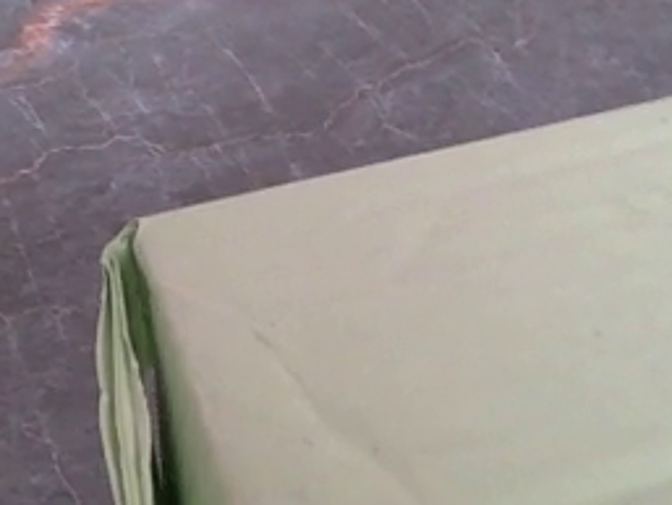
**Question:** Guess how far the surface at column 458, row 111 is from the lens.
**Answer:** 11 inches

**Question:** Between the surface at column 417, row 208 and the surface at column 288, row 493, which is at greater depth?
**Answer:** the surface at column 417, row 208

**Question:** The surface at column 458, row 111 to the surface at column 621, row 276, how far?
**Answer:** 8 inches

**Question:** From the camera's point of view, which is nearer: the surface at column 485, row 349 or the surface at column 139, row 64?
**Answer:** the surface at column 485, row 349

**Question:** Please report the distance between the lens and the surface at column 621, row 276.
**Answer:** 3 inches

**Question:** The surface at column 288, row 493 is how far from the surface at column 417, row 208?
**Answer:** 1 inch

**Question:** Determine the distance from the surface at column 485, row 349 to the surface at column 139, row 64.
**Answer:** 7 inches

**Question:** Does the surface at column 118, row 168 fall at a range of less than 3 inches from the camera?
**Answer:** no

